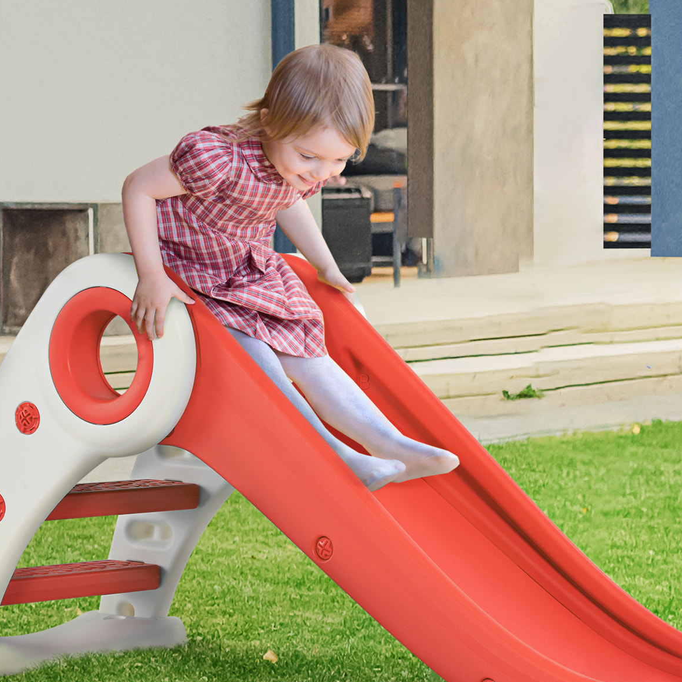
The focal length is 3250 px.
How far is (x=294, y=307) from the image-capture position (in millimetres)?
6946

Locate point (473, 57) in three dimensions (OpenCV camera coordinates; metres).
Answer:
(0.89, -1.91, 21.84)

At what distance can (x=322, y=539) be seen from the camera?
6.35 m

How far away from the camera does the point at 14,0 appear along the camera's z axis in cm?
1585

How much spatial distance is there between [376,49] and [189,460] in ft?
46.7

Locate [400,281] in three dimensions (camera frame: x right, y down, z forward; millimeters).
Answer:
(374, -370, 20366)

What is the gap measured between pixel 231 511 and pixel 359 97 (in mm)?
4830

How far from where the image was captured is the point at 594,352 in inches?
655

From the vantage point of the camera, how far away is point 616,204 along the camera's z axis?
1099 inches

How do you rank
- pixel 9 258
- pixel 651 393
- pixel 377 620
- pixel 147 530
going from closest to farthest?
1. pixel 377 620
2. pixel 147 530
3. pixel 9 258
4. pixel 651 393

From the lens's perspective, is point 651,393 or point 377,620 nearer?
point 377,620

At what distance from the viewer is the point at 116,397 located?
22.8 feet

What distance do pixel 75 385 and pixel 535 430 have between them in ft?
24.7

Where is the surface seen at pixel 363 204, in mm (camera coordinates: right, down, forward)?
(134, -825, 19660)

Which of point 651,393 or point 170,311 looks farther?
point 651,393

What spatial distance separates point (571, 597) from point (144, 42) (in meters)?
10.3

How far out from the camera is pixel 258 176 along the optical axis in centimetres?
676

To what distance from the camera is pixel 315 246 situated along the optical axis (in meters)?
7.34

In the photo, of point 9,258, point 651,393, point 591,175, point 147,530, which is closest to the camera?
point 147,530

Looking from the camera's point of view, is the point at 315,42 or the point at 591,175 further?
the point at 591,175

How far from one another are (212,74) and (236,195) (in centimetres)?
1051

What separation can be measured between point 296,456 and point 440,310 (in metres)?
10.5

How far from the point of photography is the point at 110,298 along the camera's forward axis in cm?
683
